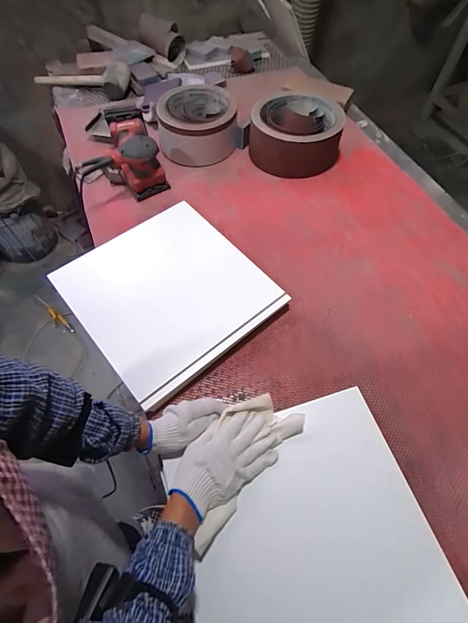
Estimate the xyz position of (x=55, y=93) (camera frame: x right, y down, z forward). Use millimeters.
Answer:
(-592, -725, 1144)

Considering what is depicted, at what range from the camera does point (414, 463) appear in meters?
0.607

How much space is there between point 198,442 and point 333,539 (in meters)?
0.256

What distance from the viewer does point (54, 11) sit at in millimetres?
1259

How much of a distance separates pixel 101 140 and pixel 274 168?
51.9 cm

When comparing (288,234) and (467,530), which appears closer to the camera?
(467,530)

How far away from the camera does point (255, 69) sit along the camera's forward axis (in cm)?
131.3

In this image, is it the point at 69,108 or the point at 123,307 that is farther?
the point at 69,108

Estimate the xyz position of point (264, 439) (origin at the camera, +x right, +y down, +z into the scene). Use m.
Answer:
(0.050, 0.211, 0.567)

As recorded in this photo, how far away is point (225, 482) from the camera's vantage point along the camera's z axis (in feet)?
1.683

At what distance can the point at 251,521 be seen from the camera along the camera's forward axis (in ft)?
1.858

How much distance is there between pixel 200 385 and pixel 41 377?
317mm

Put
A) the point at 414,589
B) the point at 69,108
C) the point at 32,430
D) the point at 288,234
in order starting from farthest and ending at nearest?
the point at 69,108, the point at 288,234, the point at 414,589, the point at 32,430

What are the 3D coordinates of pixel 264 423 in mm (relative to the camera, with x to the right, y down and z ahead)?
(52, 190, 585)

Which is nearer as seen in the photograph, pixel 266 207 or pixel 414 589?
pixel 414 589

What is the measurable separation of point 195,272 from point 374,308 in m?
0.412

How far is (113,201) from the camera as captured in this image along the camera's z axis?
0.911 m

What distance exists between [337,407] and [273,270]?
0.365 meters

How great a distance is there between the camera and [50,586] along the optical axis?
255 mm

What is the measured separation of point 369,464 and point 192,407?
0.312 meters

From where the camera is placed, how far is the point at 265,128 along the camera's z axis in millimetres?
906

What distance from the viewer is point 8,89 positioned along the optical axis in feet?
4.579

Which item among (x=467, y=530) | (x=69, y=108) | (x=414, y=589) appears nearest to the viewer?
(x=414, y=589)
